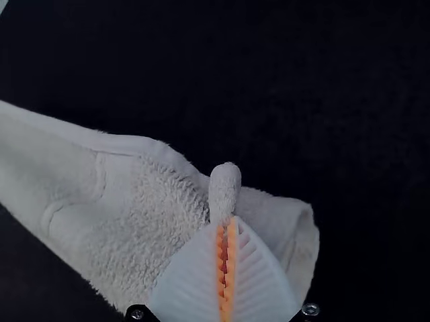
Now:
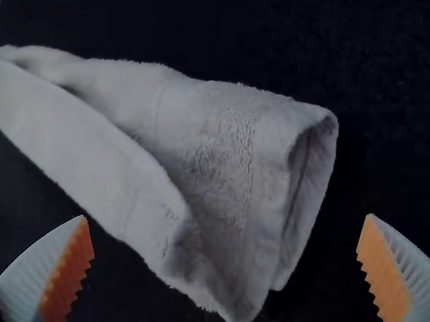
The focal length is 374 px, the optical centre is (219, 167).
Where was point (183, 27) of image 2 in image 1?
[170, 136]
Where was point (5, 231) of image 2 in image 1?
out of view
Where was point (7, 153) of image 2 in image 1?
out of view
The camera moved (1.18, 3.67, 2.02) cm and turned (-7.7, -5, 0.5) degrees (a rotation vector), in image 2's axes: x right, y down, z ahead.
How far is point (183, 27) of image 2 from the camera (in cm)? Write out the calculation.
Match in image 1: (170, 136)
Lens distortion: too large to triangulate
Estimated depth ~ 22.7 cm
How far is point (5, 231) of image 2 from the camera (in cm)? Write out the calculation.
Match in image 1: out of view, so can't triangulate
Estimated depth ~ 33.8 cm
